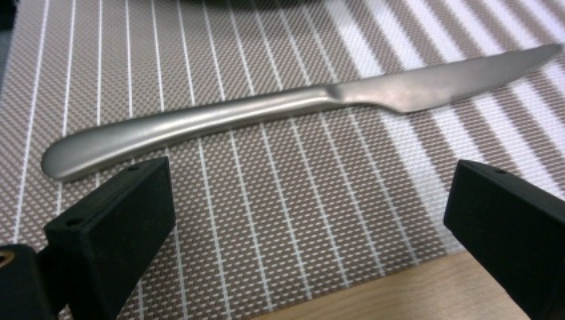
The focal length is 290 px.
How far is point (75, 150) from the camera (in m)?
0.103
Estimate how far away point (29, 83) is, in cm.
12.3
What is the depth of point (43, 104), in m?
0.119
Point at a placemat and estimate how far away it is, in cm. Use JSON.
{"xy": [311, 192], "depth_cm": 10.8}
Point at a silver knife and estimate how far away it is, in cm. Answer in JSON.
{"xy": [420, 90], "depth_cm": 12.6}
